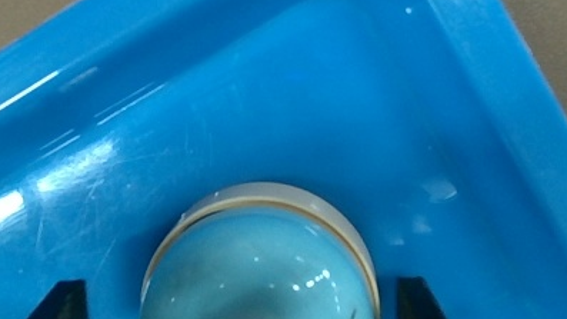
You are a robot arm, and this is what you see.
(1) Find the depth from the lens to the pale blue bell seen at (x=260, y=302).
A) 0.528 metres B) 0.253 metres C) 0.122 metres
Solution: C
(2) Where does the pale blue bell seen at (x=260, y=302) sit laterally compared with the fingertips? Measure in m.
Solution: 0.007 metres to the right
